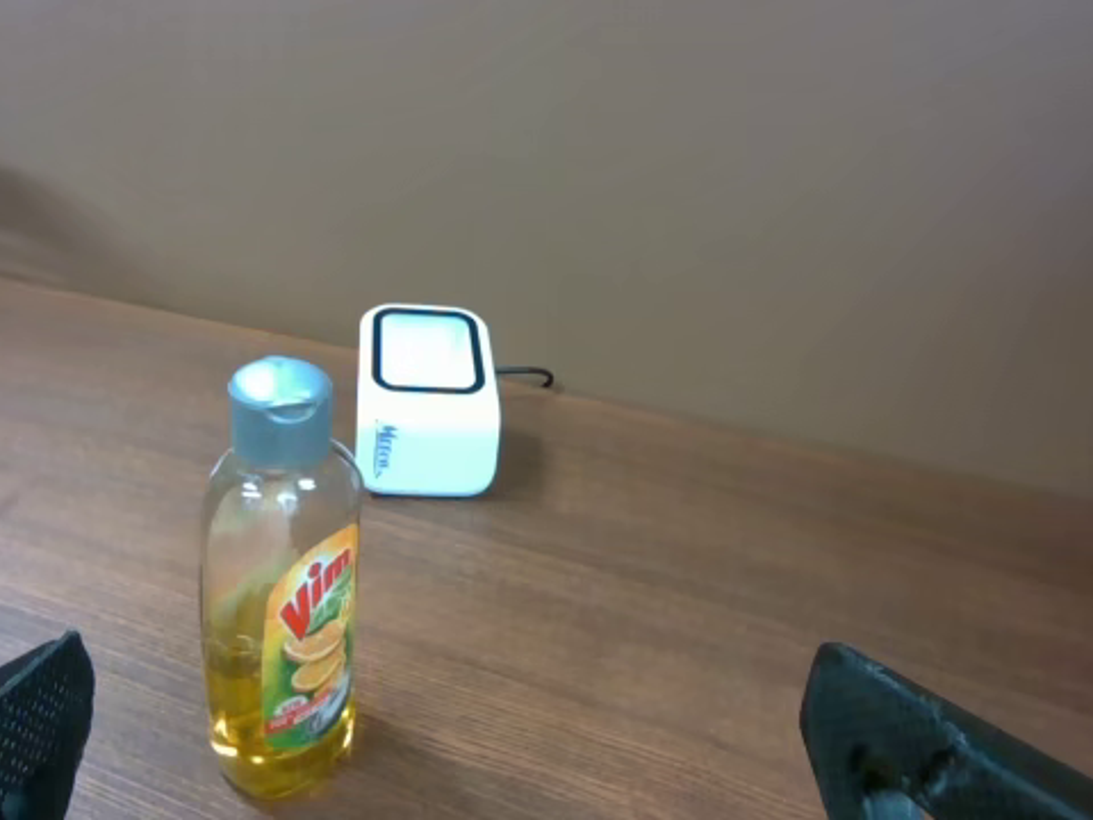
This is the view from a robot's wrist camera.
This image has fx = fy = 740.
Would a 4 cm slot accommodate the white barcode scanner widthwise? no
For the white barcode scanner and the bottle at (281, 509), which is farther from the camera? the white barcode scanner
